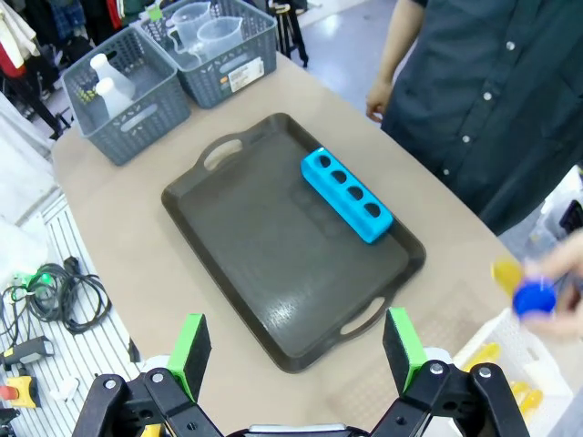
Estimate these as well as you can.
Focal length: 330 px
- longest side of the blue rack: 17.3 cm
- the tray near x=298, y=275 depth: 51.3 cm
